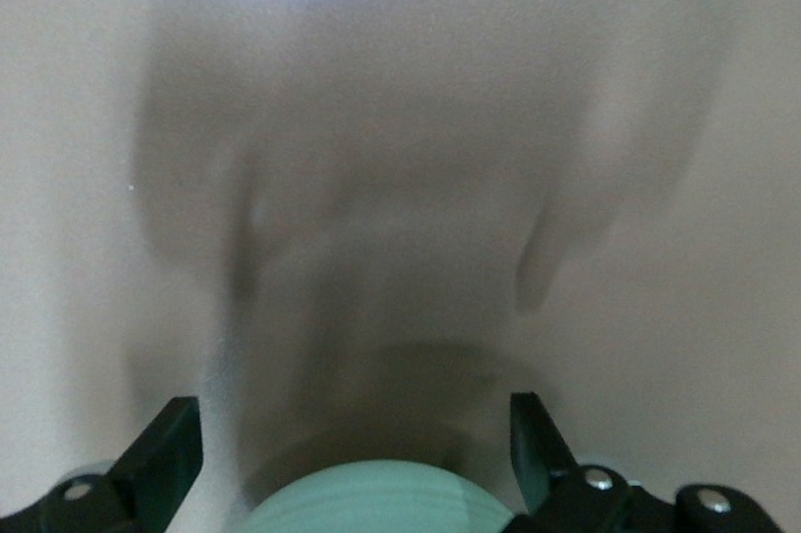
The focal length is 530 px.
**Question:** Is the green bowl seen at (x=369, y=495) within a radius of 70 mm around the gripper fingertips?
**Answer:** Yes.

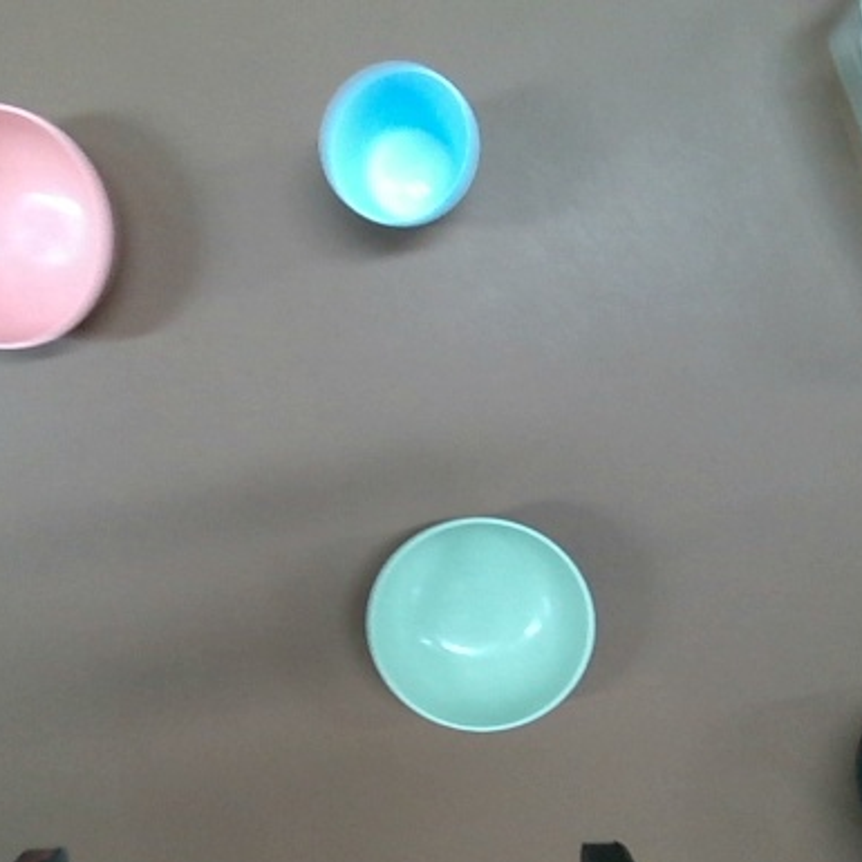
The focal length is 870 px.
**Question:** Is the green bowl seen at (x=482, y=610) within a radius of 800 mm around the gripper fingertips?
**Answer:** Yes.

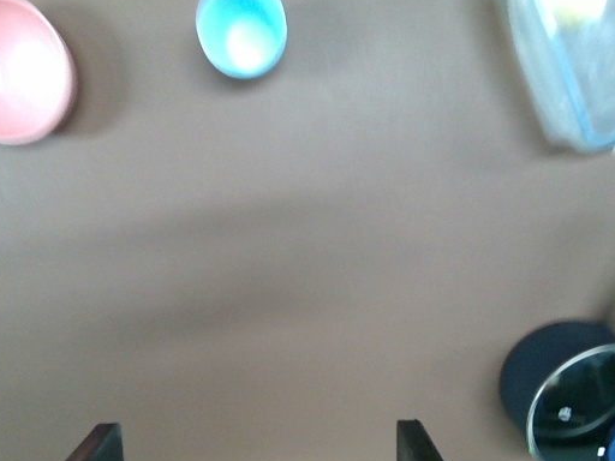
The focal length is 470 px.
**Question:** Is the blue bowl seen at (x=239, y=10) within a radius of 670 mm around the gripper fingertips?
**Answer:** Yes.

